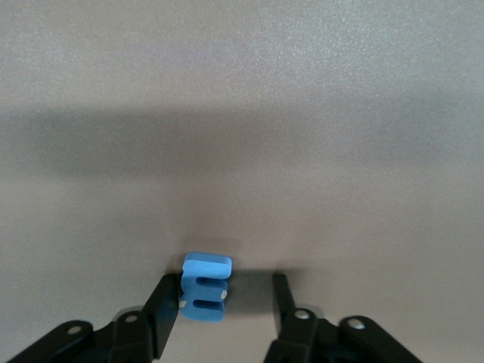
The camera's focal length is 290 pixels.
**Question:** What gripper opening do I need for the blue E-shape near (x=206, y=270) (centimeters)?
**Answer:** Just about 2 cm.

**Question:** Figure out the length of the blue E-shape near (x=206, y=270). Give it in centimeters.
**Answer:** Maybe 3 cm.

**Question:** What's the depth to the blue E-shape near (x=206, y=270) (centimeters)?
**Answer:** Roughly 14 cm.

